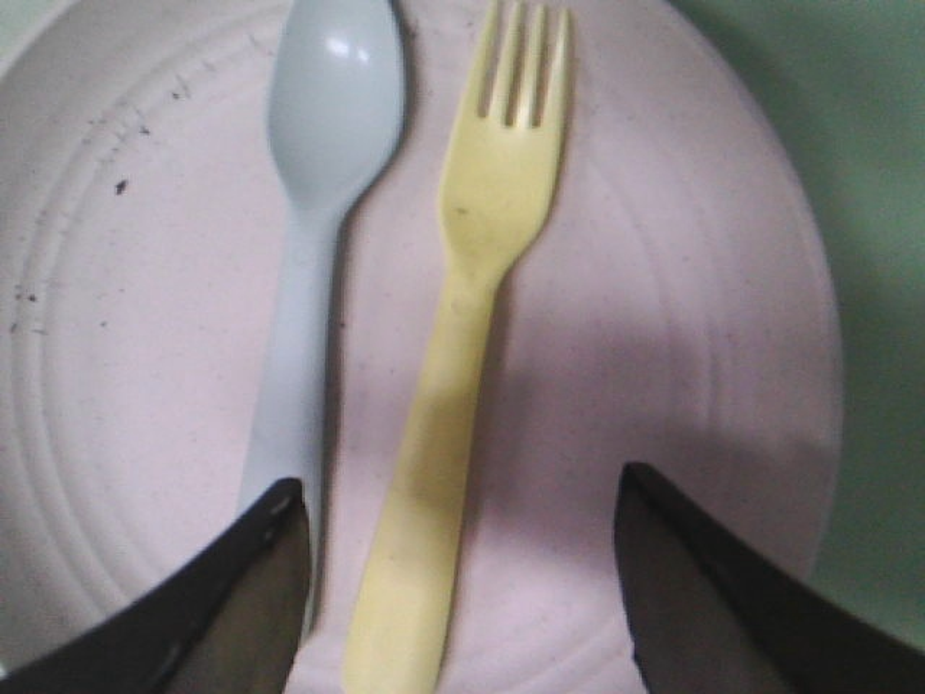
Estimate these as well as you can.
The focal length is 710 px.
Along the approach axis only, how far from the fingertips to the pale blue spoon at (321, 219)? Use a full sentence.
Depth-wise, along the approach, the pale blue spoon at (321, 219) lies in front of the fingers by 0.057m.

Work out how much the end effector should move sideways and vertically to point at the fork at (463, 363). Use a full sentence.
The in-plane displacement between the gripper axis and the fork at (463, 363) amounts to 0.002m left and 0.010m up.

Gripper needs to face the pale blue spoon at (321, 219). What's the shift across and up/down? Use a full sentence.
Before approaching the pale blue spoon at (321, 219), the arm must first move 0.033m left and 0.039m up.

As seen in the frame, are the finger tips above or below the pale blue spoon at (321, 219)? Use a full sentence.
The finger tips appear below the pale blue spoon at (321, 219) in the frame.

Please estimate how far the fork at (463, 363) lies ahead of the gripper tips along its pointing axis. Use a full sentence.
The axial distance from the jaws to the fork at (463, 363) is 0.044m.

